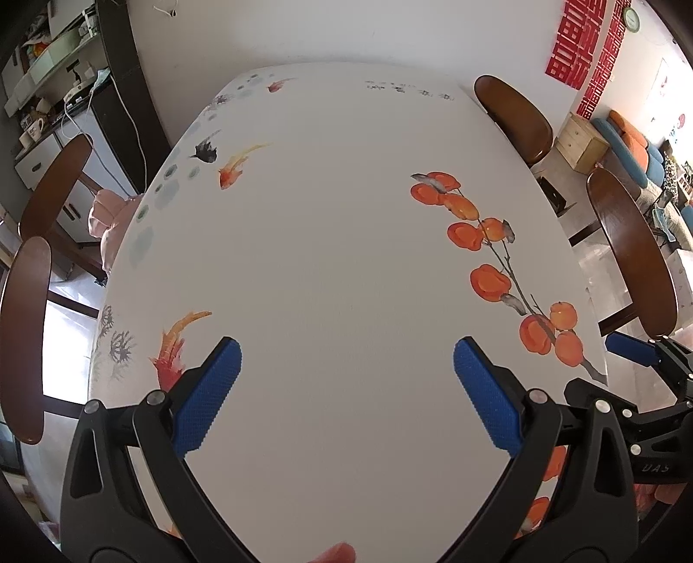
How do the white oval table near (338,243) and the spot at pixel (296,415) compare, which is closer to the camera?
The spot at pixel (296,415), I think.
How do the spot at pixel (227,289) and the spot at pixel (150,214) compare, which is closer to the camera?
The spot at pixel (227,289), I think.
How do the spot at pixel (337,85) and the spot at pixel (183,264) compare, which is closer to the camera?
The spot at pixel (183,264), I think.
How do the spot at pixel (393,105) and the spot at pixel (511,255) compare, which is closer to the camera?
The spot at pixel (511,255), I think.
How far from the white oval table near (338,243) is the spot at pixel (393,105) in centimetres?
About 43.4 cm.
